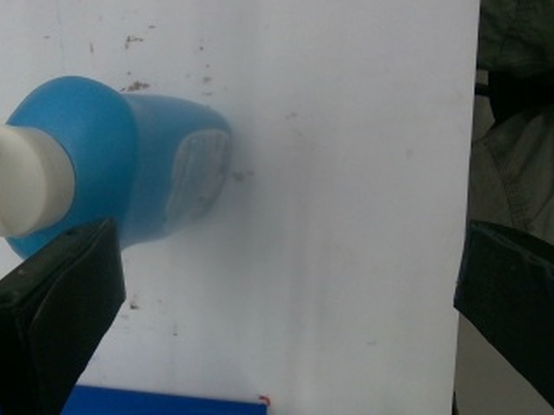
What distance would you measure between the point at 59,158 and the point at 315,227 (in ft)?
0.667

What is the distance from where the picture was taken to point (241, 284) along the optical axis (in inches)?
11.79

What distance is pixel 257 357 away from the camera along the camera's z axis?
0.308 meters

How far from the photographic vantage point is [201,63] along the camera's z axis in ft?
0.902

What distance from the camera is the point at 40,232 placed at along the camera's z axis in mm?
108

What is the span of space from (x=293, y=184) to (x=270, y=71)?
8.3 centimetres

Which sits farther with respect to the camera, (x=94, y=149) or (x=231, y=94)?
(x=231, y=94)

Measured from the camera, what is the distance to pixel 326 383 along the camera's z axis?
1.002 ft

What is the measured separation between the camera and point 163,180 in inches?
6.23

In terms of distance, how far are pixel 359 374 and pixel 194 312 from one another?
5.54 inches

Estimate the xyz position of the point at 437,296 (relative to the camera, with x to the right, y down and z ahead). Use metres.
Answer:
(0.117, 0.066, 0.286)

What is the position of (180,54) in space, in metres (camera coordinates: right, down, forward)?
(-0.072, -0.114, 0.275)

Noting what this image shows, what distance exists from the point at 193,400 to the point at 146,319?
0.081 meters

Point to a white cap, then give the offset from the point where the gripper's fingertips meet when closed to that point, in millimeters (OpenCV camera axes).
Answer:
(4, 178), offset (-72, -15, -21)

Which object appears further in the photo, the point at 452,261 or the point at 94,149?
the point at 452,261

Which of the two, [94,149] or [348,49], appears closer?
[94,149]

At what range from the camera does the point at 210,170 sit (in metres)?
0.236

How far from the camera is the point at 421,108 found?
0.266 metres
